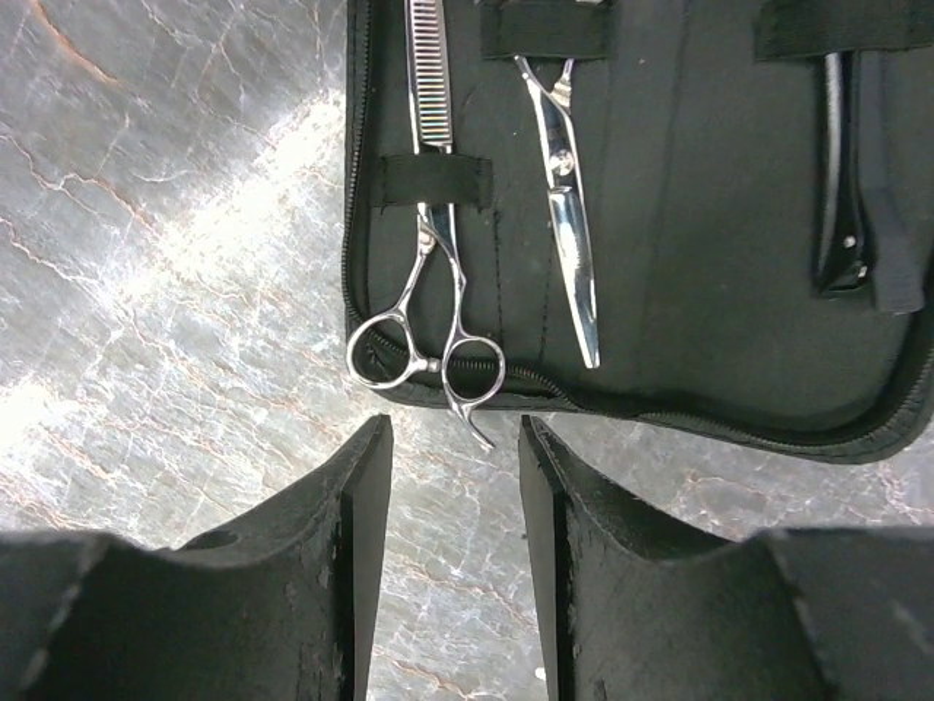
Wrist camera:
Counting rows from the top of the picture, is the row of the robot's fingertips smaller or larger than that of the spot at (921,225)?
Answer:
larger
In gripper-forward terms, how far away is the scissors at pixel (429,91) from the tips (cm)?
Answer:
about 11 centimetres
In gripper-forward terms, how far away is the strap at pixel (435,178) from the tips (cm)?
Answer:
about 9 centimetres
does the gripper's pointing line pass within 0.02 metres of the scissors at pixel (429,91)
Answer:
no
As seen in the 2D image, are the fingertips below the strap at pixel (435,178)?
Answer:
yes
